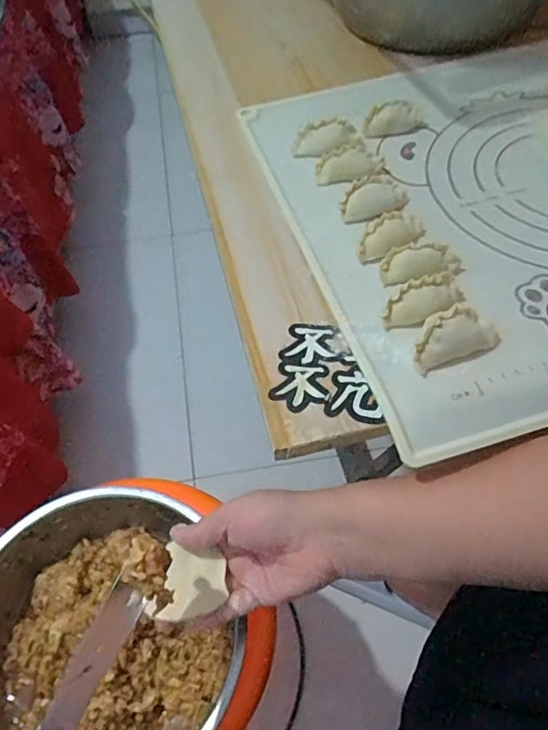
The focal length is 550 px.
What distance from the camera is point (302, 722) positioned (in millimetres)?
690

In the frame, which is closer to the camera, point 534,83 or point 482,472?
point 482,472

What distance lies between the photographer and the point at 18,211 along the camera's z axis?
0.88 m

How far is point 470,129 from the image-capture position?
1.681ft

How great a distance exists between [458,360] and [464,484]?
0.08m

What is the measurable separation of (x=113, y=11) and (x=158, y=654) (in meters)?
1.94

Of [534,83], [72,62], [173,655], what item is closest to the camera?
[173,655]

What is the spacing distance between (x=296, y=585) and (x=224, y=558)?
0.06 metres

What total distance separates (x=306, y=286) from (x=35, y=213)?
730 millimetres

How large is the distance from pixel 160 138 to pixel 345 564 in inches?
52.01

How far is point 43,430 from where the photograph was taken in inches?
33.05

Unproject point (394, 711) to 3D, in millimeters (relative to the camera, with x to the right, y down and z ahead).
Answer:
(155, 446, 690)

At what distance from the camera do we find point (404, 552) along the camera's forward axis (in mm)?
330

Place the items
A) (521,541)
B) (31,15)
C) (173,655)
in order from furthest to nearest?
(31,15)
(173,655)
(521,541)

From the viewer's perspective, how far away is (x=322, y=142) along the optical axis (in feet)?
1.62

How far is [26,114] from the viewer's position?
1.05 m

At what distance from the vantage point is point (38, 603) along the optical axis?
0.47m

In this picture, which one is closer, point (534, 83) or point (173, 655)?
point (173, 655)

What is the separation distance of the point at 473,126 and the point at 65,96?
44.23 inches

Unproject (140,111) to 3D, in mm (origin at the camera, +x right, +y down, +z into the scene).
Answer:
(-362, -684, 1497)

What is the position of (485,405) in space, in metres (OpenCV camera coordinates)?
(0.132, 0.026, 0.344)

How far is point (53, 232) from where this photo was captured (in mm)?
1031

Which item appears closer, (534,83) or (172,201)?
(534,83)
